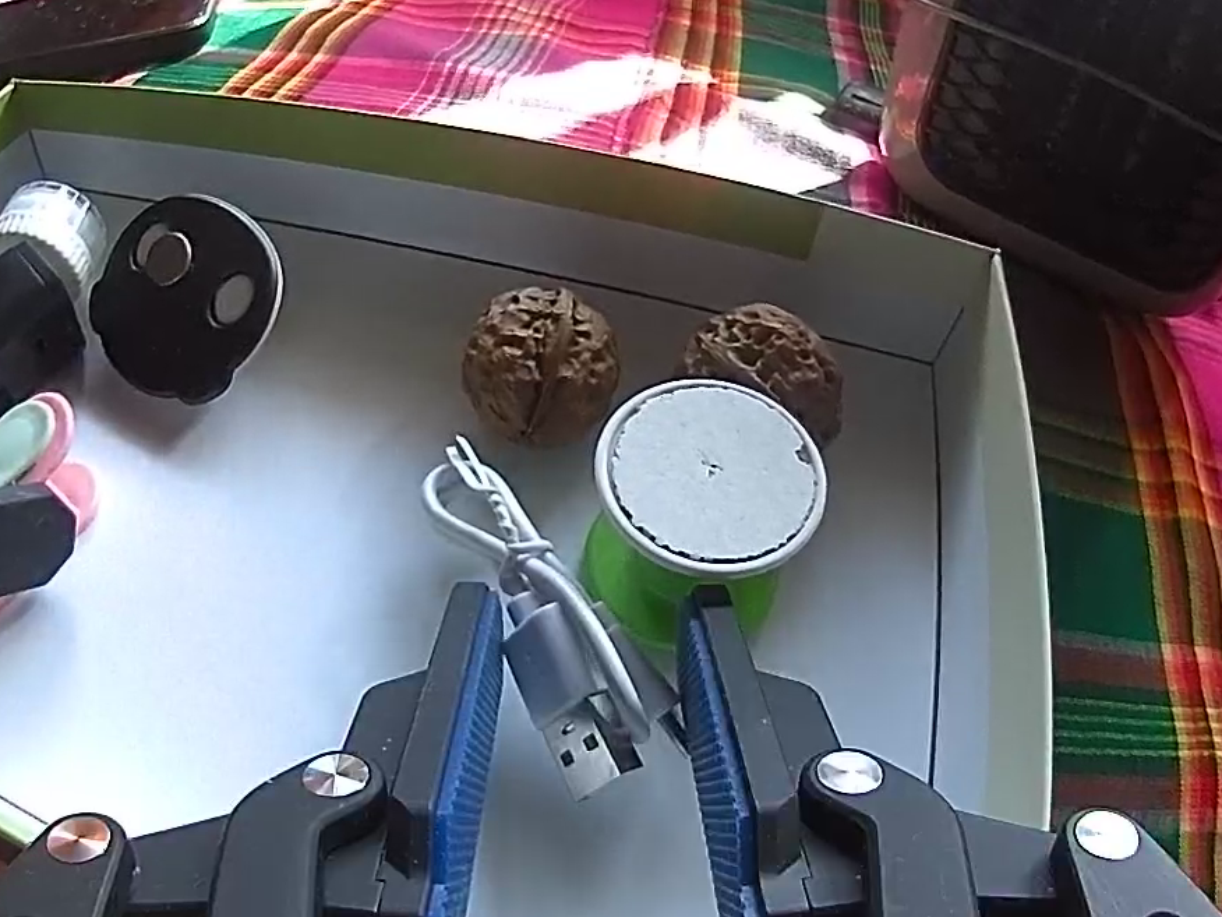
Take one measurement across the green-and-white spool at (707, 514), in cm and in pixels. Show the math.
True size ≈ 3.1 cm
Opposite edges: (601, 502), (816, 528)
Size in pixels = √((816 - 601)² + (528 - 502)²) = 217 px
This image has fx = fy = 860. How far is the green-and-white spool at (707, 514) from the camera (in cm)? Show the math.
Distance = focal length · true size / size in pixels = 860 · 3.1 / 217 = 12.3 cm
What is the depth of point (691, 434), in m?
0.13
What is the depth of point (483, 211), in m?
0.18
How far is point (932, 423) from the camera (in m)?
0.17
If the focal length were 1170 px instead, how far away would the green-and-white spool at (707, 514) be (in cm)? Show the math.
Distance = focal length · true size / size in pixels = 1170 · 3.1 / 217 = 16.7 cm
